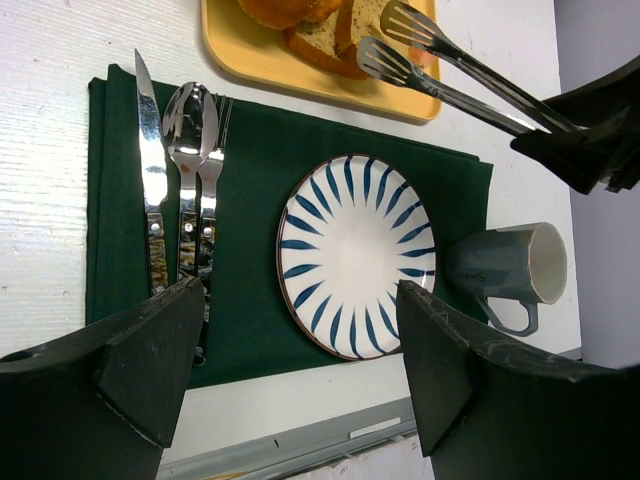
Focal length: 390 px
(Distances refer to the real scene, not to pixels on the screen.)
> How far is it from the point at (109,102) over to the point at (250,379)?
243 mm
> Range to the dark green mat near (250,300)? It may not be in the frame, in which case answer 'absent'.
332 mm
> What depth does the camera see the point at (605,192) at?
703 mm
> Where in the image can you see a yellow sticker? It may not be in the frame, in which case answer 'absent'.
absent
